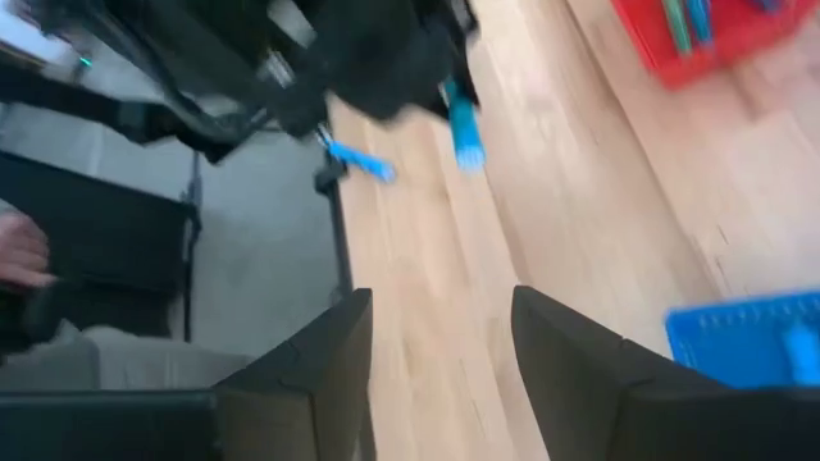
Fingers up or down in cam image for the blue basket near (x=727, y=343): Down.
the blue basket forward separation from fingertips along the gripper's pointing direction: 146 millimeters.
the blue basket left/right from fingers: Right 214 millimeters.
